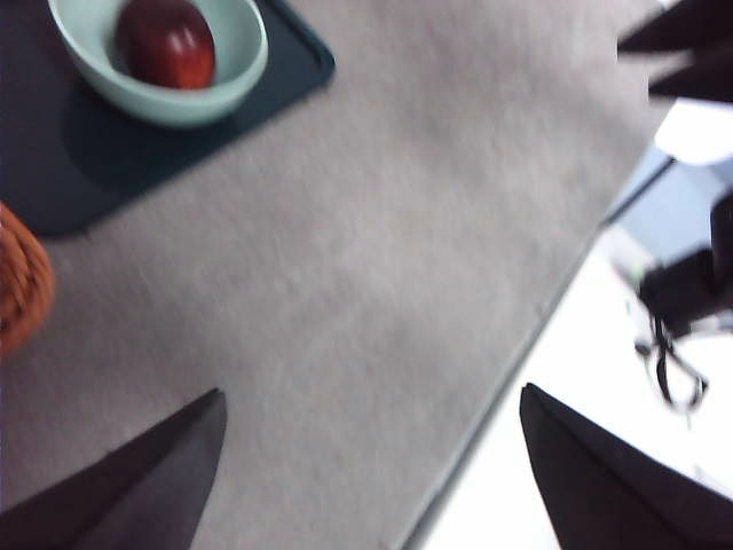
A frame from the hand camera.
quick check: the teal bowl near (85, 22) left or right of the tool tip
Left
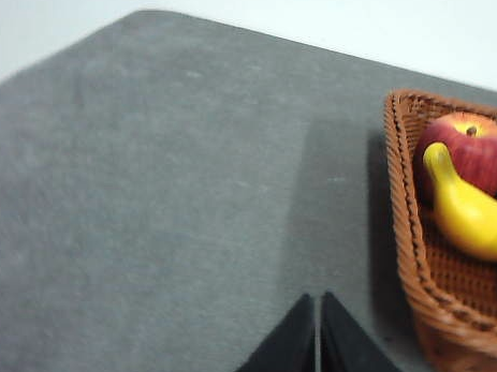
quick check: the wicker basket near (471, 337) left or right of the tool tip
Right
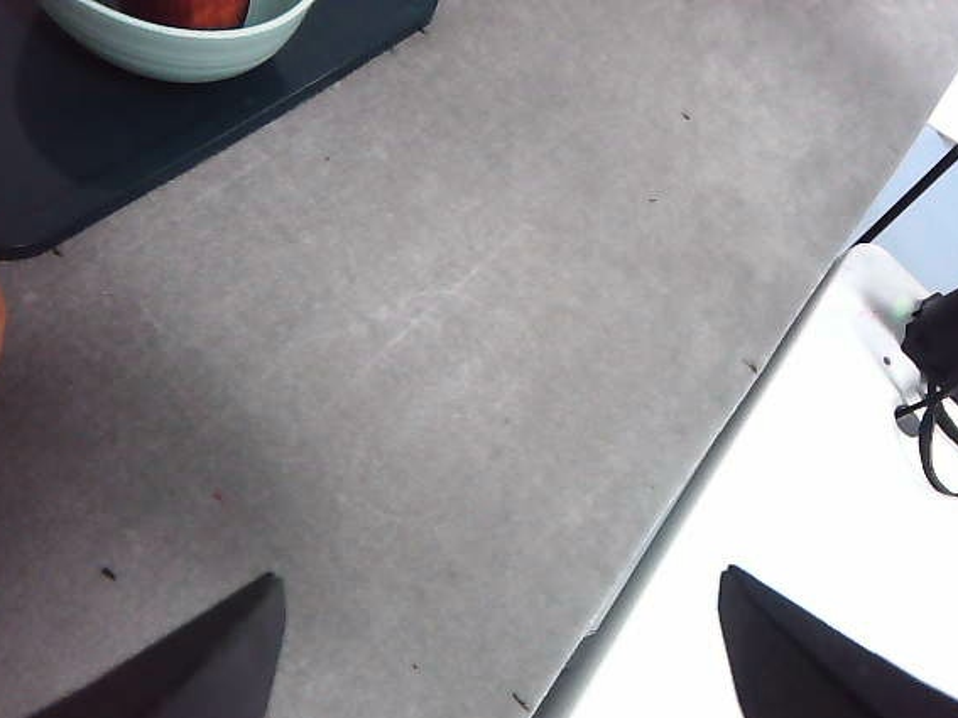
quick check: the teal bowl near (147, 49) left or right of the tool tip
Left
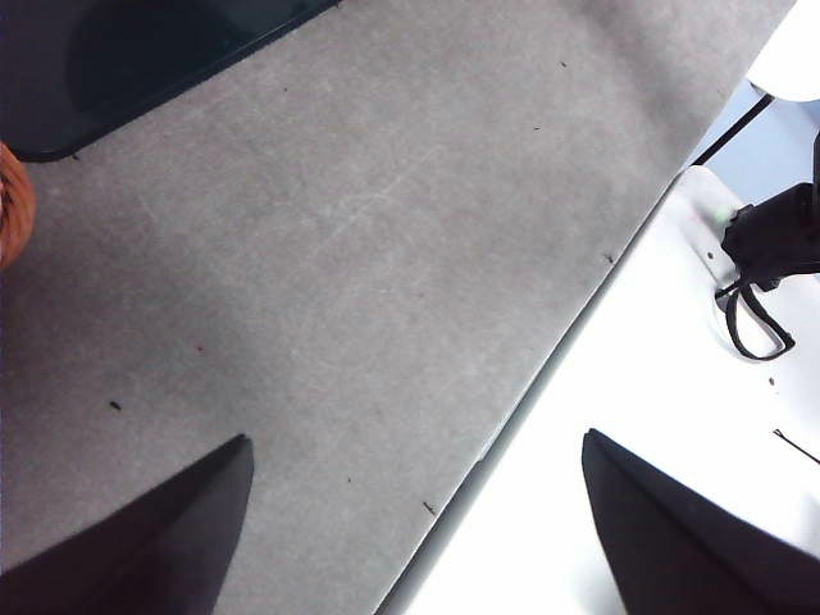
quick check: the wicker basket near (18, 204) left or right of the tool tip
Left
